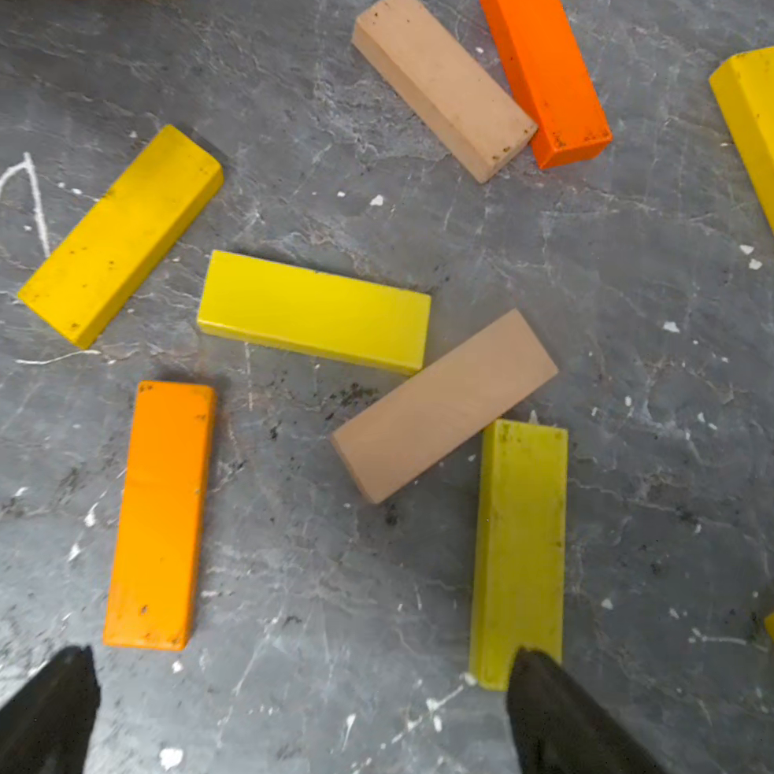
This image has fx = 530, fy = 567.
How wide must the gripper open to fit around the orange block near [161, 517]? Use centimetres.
3.0 cm
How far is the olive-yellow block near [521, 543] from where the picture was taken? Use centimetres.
19.5 cm
